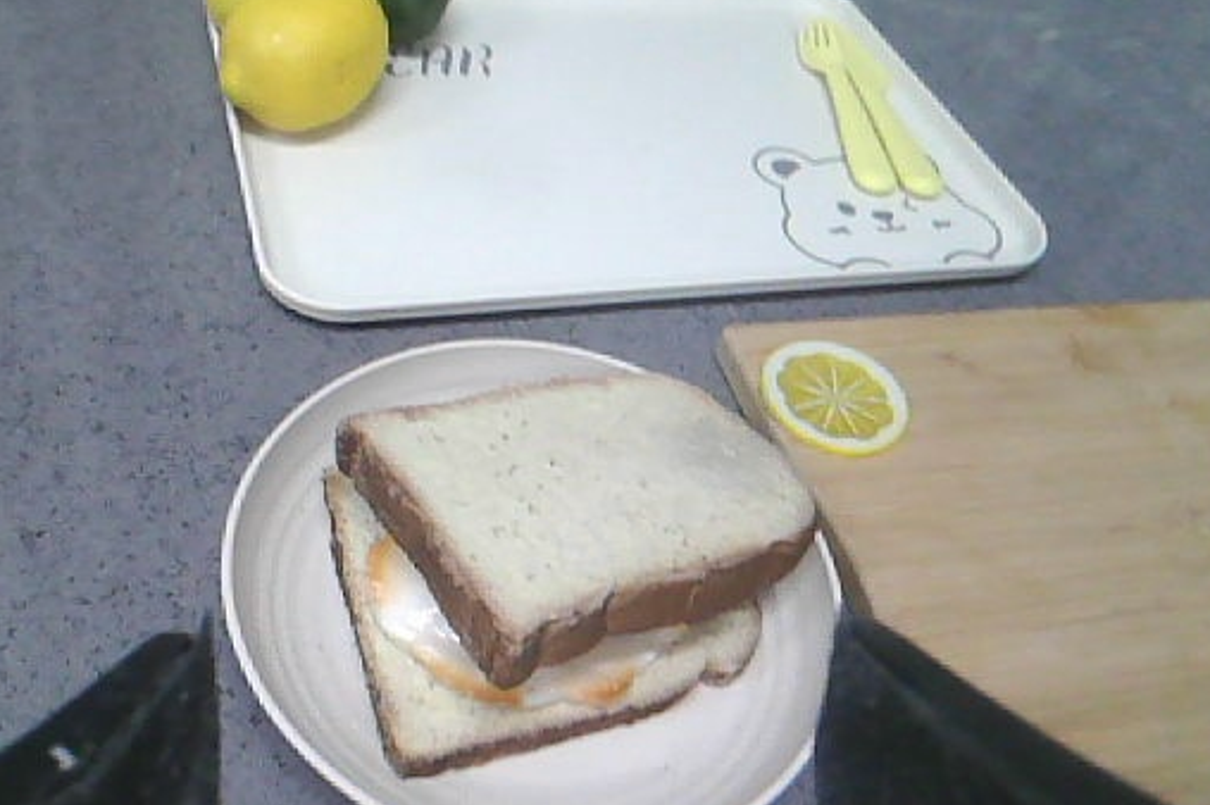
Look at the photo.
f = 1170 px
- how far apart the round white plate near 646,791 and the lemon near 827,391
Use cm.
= 18.9
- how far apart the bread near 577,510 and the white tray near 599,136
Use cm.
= 30.1
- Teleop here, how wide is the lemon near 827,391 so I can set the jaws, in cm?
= 6.1
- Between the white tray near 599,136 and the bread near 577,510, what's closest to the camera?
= bread
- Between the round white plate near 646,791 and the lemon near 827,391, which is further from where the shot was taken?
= lemon
